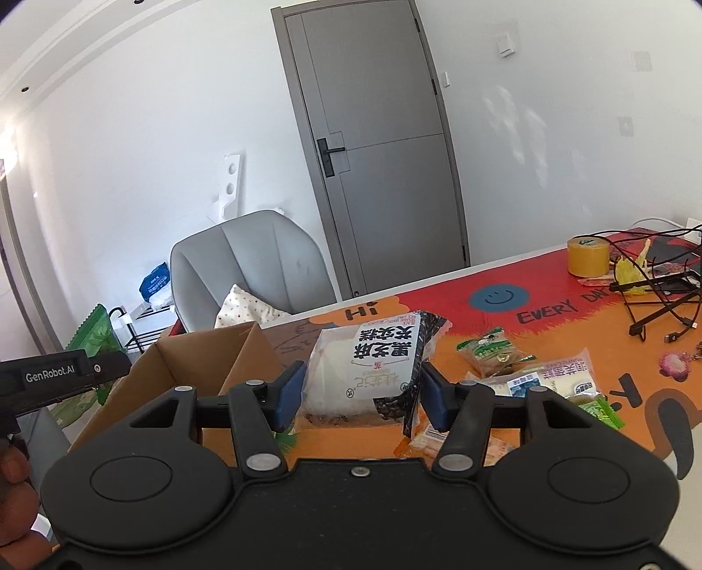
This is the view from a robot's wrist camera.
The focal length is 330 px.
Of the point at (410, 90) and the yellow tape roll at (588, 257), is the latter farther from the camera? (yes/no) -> no
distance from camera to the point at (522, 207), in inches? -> 48.9
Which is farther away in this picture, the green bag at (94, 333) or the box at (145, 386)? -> box
